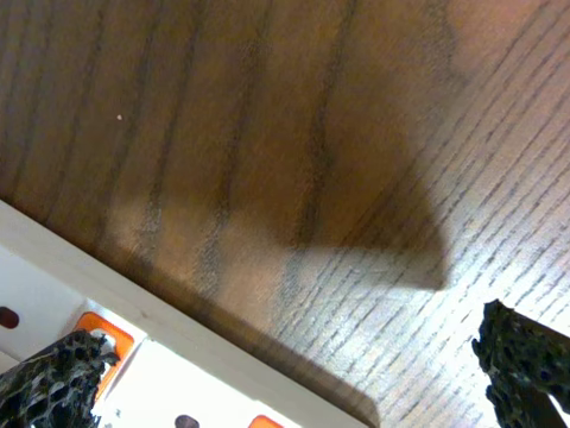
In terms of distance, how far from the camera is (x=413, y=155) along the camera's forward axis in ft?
0.334

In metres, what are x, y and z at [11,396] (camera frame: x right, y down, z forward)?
(-0.048, 0.032, 0.066)

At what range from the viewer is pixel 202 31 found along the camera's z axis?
0.096 m

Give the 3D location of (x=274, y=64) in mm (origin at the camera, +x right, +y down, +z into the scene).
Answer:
(-3, -38, 98)

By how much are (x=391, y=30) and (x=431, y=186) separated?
41 millimetres

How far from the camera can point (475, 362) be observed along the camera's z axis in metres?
0.116

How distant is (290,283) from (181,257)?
0.033 m

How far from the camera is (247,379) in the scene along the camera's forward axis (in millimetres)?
107

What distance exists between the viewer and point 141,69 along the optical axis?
10.0 cm

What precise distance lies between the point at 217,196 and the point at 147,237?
2.5 centimetres

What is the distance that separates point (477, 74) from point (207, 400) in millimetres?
108

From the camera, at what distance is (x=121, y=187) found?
0.108 m

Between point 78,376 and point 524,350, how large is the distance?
9.7 centimetres

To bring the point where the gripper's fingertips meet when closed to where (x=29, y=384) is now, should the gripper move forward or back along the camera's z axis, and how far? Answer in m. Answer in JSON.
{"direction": "back", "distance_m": 0.025}

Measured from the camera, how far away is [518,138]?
0.325 ft

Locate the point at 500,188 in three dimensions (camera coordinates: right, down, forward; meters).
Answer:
(0.057, -0.007, 0.103)

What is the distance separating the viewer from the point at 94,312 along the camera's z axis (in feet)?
0.322

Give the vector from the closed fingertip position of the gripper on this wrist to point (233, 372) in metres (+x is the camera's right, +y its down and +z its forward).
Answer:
(-0.011, 0.010, 0.012)

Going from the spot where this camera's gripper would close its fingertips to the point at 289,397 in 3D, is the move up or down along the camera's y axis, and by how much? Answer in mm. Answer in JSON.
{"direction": "down", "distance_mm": 18}

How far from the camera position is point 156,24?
0.097m

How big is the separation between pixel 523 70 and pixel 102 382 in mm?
132

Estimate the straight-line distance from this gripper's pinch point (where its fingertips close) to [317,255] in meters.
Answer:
0.030
